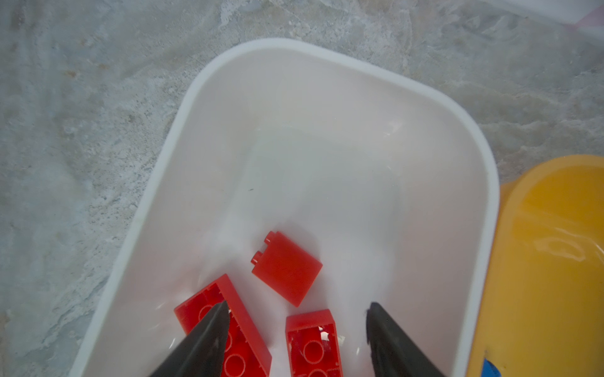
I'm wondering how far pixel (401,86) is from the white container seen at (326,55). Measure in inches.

1.6

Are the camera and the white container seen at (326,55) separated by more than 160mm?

no

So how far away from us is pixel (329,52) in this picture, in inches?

4.3

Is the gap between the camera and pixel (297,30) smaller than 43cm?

yes

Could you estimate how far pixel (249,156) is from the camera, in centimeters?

16.7

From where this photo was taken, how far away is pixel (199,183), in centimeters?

13.5

